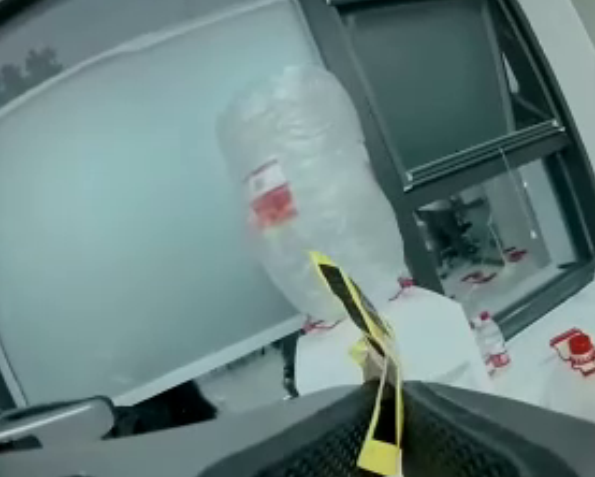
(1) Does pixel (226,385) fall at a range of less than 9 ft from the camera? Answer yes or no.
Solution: Yes.
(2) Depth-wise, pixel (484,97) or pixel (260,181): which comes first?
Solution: pixel (260,181)
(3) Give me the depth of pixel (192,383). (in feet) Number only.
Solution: 4.0
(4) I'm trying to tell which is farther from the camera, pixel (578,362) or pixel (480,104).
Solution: pixel (480,104)
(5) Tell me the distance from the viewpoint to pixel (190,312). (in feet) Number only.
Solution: 3.9
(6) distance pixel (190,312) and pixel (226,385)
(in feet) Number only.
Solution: 1.0
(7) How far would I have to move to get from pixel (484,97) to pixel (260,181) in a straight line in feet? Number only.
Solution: 4.0
